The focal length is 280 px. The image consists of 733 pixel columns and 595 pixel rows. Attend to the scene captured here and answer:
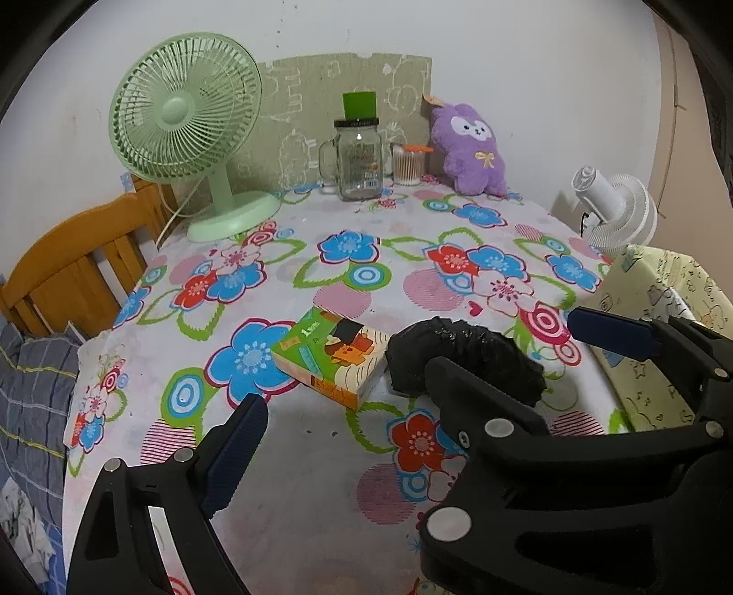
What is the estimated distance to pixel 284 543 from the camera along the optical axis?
4.56 inches

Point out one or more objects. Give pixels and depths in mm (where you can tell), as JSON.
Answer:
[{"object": "glass jar mug", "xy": [359, 160]}, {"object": "flowered tablecloth", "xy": [348, 283], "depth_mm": 276}, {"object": "purple plush", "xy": [472, 151], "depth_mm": 430}, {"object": "yellow patterned fabric bin", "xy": [643, 388]}, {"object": "cotton-swab pot", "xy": [407, 164], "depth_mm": 476}, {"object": "green desk fan", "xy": [183, 105]}]

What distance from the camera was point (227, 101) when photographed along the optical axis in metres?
0.23

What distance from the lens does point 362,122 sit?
0.36m

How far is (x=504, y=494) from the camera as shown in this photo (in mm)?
45

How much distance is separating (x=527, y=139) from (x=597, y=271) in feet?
1.57

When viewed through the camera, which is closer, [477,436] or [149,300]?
[477,436]

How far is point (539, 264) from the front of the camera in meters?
0.30

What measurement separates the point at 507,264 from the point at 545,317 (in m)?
0.09

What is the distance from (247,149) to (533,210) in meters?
0.56

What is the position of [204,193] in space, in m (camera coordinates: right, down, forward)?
(-0.345, -0.264, 0.472)

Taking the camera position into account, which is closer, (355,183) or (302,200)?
(355,183)

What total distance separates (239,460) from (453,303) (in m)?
0.22

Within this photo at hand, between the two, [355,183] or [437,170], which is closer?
[355,183]

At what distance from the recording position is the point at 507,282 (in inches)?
10.76

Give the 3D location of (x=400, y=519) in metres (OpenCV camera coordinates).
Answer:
(0.017, 0.110, 0.127)

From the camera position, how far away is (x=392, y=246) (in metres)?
0.33

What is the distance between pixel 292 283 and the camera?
0.925 feet
